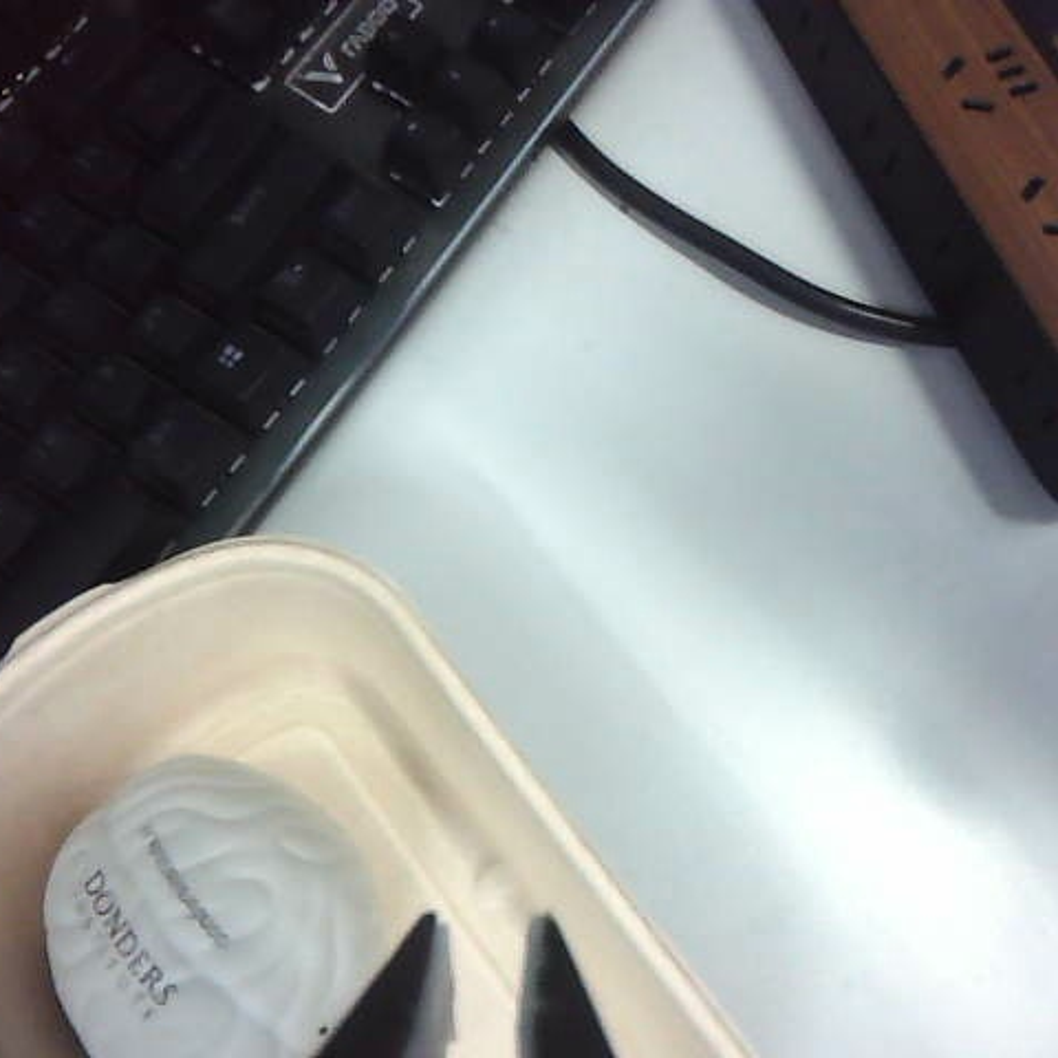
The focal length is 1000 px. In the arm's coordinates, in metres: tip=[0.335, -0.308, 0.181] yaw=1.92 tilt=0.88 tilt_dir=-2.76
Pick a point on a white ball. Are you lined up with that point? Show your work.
White ball: pixel (210, 915)
Spot straight below the gripper: (565, 926)
Offset right in the picture: about -0.063 m
Offset up in the picture: about 0.000 m
Picture right, in the arm's axes = (cos(yaw), sin(yaw)) = (cos(1.92), sin(1.92)) = (-0.342, 0.940)
Picture up, in the arm's axes = (-sin(yaw), cos(yaw)) = (-0.940, -0.342)
Move = offset right * picture right + offset up * picture up = -0.063 * (-0.342, 0.940) + 0.000 * (-0.940, -0.342) = (0.022, -0.059) m
Goal = tip + move = (0.335, -0.308) + (0.022, -0.059) = (0.357, -0.367) m
Length of the move = sqrt(0.022^2 + (-0.059)^2) = 0.063 m
Lined up (within 0.02 m)? 0.063 >= 0.02, so no
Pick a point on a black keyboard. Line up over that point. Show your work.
Black keyboard: pixel (153, 230)
Spot straight below the gripper: (565, 926)
Offset right in the picture: about -0.100 m
Offset up in the picture: about 0.153 m
Picture right, in the arm's axes = (cos(yaw), sin(yaw)) = (cos(1.92), sin(1.92)) = (-0.342, 0.940)
Picture up, in the arm's axes = (-sin(yaw), cos(yaw)) = (-0.940, -0.342)
Move = offset right * picture right + offset up * picture up = -0.100 * (-0.342, 0.940) + 0.153 * (-0.940, -0.342) = (-0.110, -0.146) m
Goal = tip + move = (0.335, -0.308) + (-0.110, -0.146) = (0.225, -0.454) m
Length of the move = sqrt((-0.110)^2 + (-0.146)^2) = 0.183 m
Lined up to begin with (within 0.02 m)? 0.183 >= 0.02, so no
